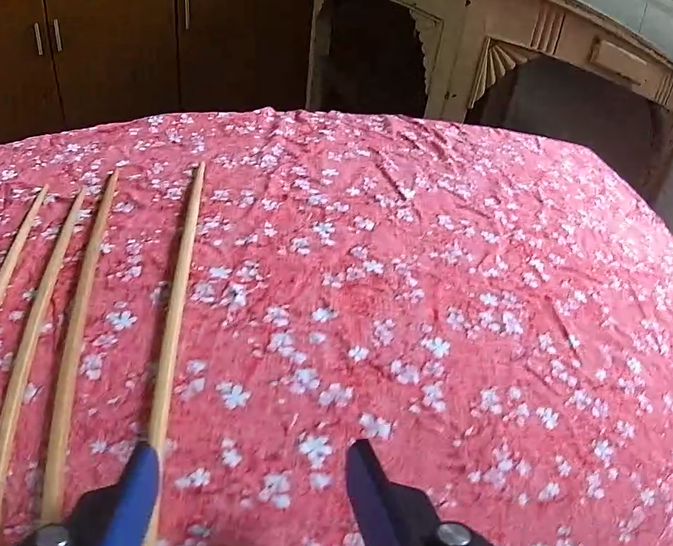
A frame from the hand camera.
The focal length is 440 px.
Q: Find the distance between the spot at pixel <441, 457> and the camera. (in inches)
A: 6
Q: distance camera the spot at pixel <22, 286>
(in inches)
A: 7
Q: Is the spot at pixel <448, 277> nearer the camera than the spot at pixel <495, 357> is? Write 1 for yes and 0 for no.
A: 0
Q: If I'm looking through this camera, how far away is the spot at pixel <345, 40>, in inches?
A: 47
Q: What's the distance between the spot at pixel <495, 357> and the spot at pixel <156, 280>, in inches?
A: 7
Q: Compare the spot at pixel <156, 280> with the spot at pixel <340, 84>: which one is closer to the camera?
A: spot at pixel <156, 280>
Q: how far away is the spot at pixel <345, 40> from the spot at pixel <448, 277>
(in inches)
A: 47
